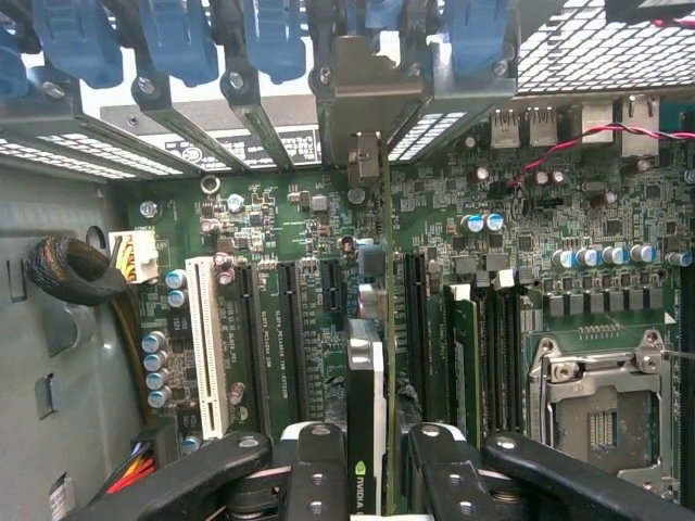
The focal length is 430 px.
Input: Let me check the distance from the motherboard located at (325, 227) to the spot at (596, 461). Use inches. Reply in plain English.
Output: A straight line from the motherboard located at (325, 227) to the spot at (596, 461) would be 7.3 inches long.
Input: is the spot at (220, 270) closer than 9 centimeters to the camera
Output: No.
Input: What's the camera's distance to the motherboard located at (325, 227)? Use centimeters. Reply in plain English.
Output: The distance from the camera to the motherboard located at (325, 227) is 20.8 centimeters.
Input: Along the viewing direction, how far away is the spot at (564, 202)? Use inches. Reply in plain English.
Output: The camera is separated from the spot at (564, 202) by 8.3 inches.
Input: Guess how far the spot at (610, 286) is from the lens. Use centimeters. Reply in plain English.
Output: Looking through the camera, the spot at (610, 286) is about 21.5 centimeters away.
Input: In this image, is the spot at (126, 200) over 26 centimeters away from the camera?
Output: No.
